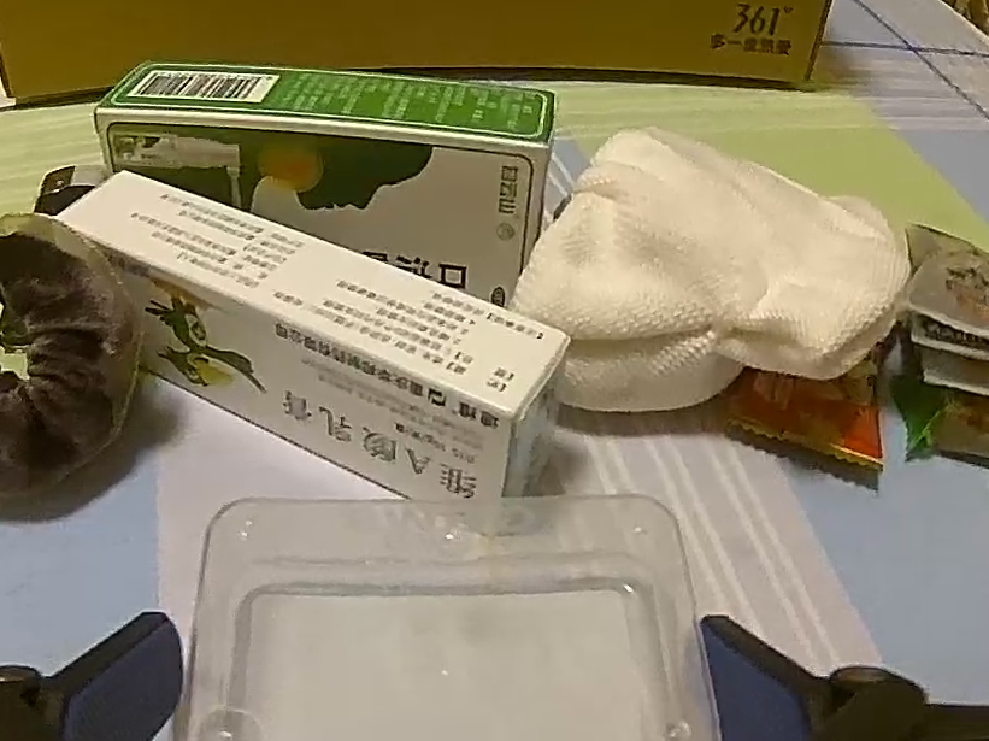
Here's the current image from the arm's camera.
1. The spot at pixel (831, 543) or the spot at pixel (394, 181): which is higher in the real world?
It's the spot at pixel (394, 181).
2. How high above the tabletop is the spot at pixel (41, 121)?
Its height is 0.0 cm.
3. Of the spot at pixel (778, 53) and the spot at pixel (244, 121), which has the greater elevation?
It's the spot at pixel (244, 121).
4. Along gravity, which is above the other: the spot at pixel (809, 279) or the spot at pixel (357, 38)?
It's the spot at pixel (809, 279).
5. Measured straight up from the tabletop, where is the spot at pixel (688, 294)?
Its height is 3.9 cm.
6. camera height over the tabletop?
The camera is at 16.2 cm.
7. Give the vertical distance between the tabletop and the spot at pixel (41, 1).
Its height is 4.4 cm.
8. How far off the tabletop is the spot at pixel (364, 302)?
It's 3.8 cm up.
